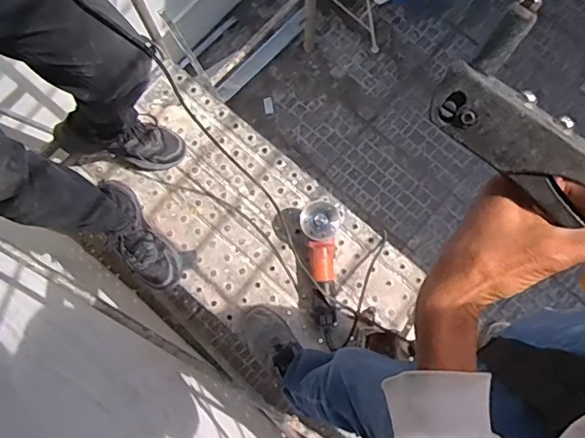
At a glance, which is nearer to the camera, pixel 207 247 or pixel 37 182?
pixel 37 182

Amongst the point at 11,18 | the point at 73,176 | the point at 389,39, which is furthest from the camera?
the point at 389,39

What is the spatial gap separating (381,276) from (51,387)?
28.65 inches

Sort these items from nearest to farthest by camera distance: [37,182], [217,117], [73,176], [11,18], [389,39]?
[11,18] → [37,182] → [73,176] → [217,117] → [389,39]

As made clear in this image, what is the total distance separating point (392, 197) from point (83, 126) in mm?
1294

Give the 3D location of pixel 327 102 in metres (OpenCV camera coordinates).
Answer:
(0.146, -0.488, 2.132)

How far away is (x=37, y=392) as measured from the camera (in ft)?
2.689

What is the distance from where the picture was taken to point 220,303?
47.52 inches

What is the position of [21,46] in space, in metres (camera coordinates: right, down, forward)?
(-0.354, -0.225, 0.666)

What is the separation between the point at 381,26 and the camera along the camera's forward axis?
7.116 ft

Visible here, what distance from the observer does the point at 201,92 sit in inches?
50.86

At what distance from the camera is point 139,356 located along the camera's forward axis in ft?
4.488

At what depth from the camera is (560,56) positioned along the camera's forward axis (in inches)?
84.86

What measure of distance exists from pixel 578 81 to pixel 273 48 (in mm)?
1294

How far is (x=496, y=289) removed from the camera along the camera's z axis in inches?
12.33

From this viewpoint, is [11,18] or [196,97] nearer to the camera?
[11,18]

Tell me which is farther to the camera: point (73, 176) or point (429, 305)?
point (73, 176)

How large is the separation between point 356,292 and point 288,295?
0.529ft

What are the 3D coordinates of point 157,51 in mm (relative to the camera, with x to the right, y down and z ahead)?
(-347, -431, 1312)

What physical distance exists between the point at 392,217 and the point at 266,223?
3.151 feet

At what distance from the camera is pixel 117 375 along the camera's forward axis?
3.820 ft

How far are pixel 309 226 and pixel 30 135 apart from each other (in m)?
1.071

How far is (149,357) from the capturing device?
143.2 cm
